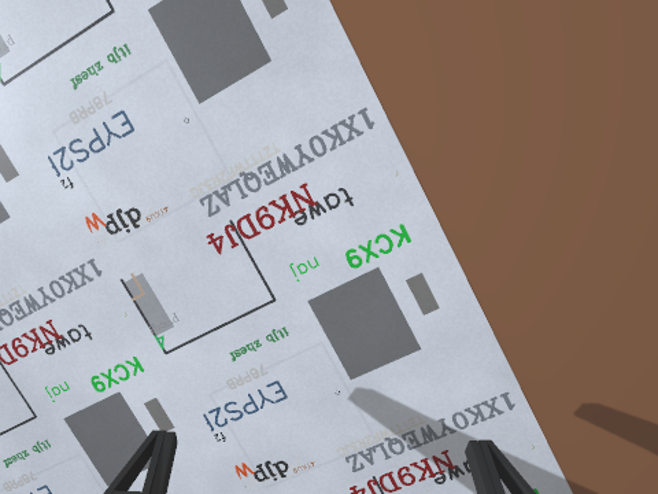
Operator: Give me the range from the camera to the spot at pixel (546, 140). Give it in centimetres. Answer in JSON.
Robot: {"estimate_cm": 13.4}
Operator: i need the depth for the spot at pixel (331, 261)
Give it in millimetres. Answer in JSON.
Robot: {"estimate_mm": 142}
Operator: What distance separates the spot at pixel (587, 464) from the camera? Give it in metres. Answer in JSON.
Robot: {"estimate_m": 0.153}
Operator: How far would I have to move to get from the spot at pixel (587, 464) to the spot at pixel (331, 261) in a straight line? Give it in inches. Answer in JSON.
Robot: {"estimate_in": 3.8}
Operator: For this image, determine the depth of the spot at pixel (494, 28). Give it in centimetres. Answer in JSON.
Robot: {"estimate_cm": 12.8}
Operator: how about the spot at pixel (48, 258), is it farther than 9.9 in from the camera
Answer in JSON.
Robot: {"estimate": false}
